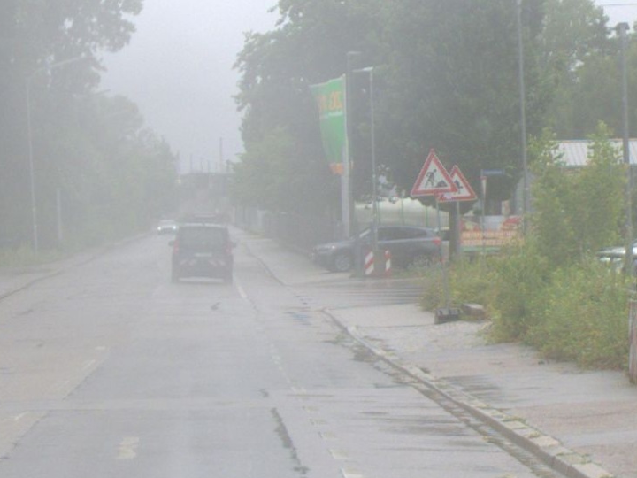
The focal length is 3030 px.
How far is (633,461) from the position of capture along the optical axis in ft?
64.6

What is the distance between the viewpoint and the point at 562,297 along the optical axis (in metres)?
40.6

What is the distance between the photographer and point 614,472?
19.4 meters

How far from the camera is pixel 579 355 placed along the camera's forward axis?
120 ft
